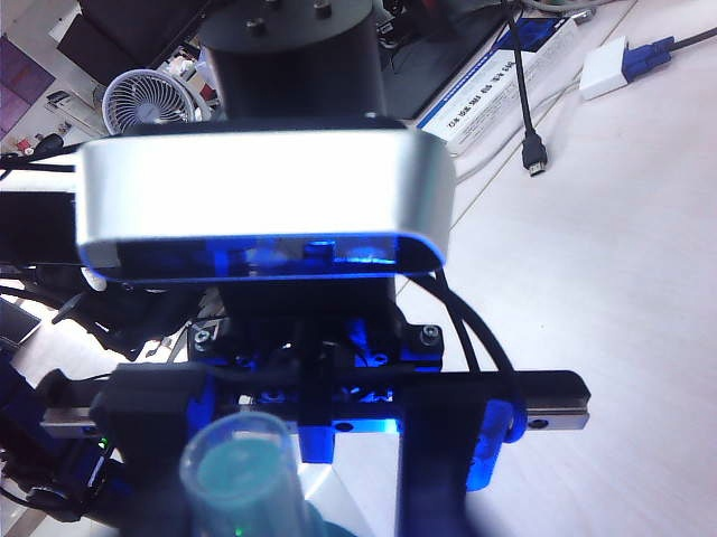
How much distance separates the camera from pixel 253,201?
Around 9.3 cm

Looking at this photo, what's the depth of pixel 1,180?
Around 25.3 cm

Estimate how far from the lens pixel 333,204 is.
Around 9.4 cm

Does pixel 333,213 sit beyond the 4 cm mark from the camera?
Yes

